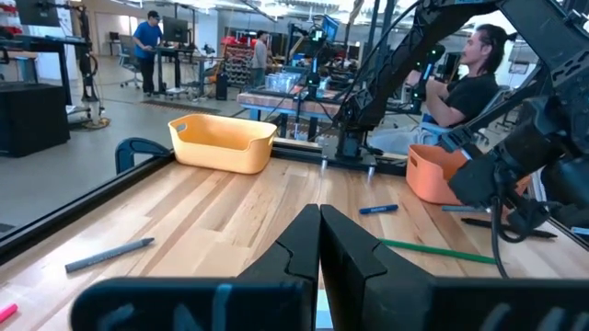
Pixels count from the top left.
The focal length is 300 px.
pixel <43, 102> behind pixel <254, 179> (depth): 2.226m
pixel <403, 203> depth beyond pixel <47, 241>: 0.203m
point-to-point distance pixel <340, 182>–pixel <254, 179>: 0.171m
